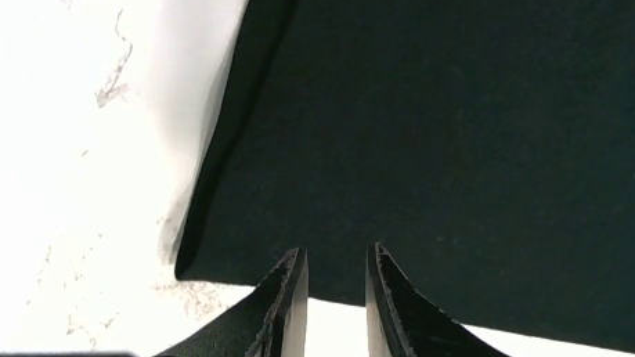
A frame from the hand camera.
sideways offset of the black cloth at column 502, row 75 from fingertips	Right by 0.062 meters
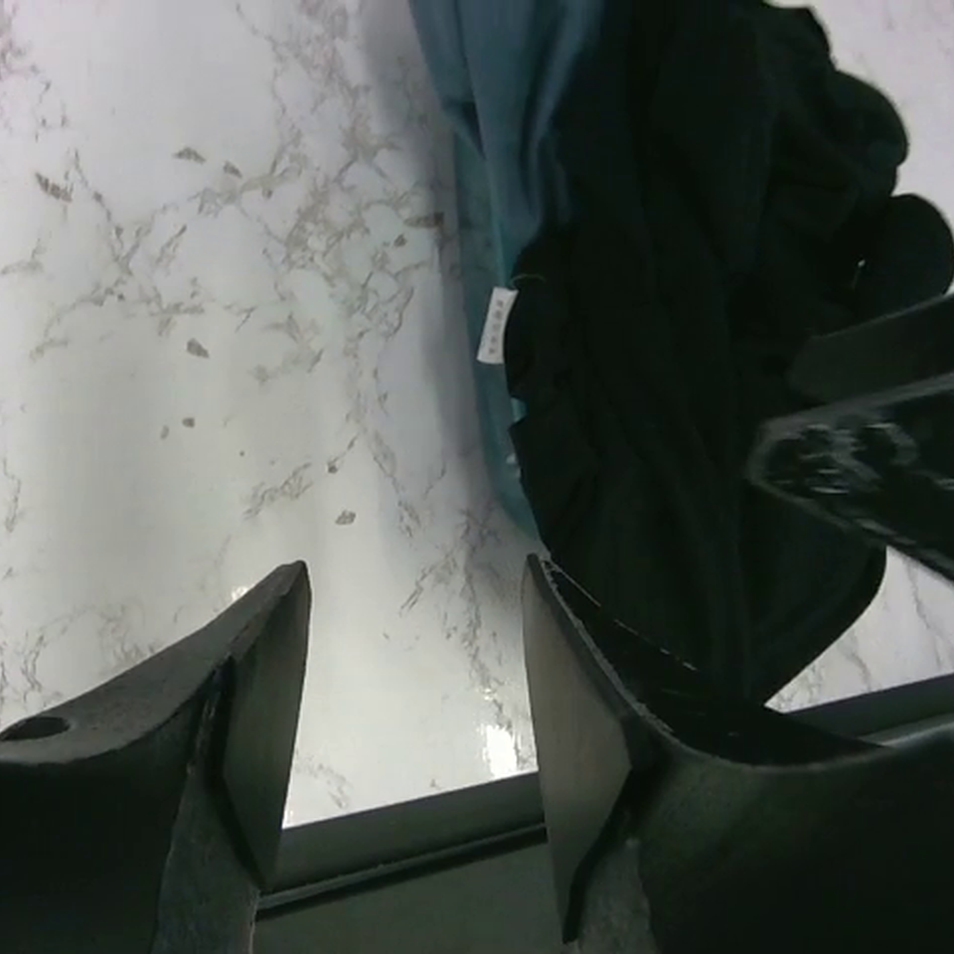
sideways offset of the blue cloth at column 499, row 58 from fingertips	Right by 0.035 meters
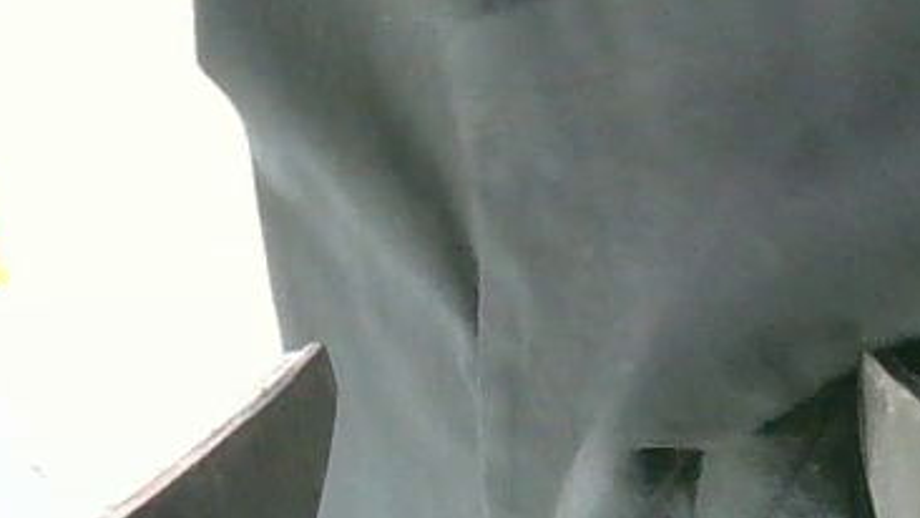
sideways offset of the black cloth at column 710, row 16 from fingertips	Right by 0.017 meters
